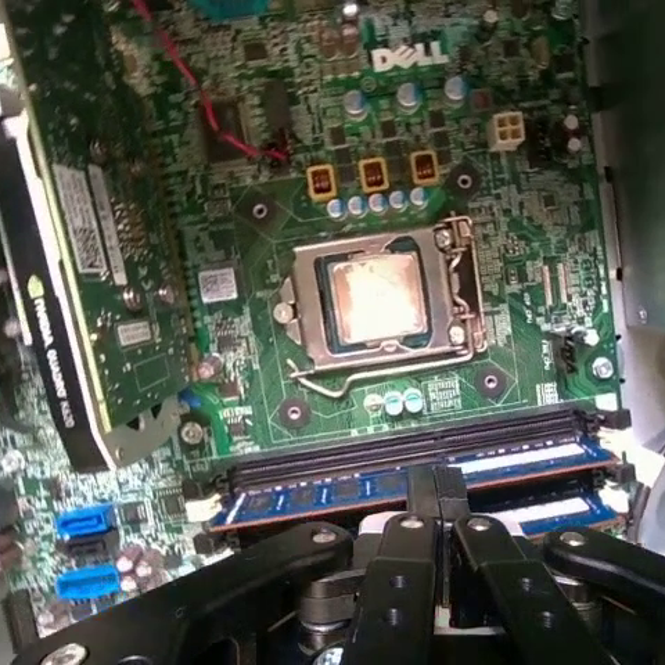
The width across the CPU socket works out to 0.051 meters.
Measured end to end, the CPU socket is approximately 0.072 meters.
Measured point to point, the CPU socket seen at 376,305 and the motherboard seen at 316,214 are 0.039 meters apart.
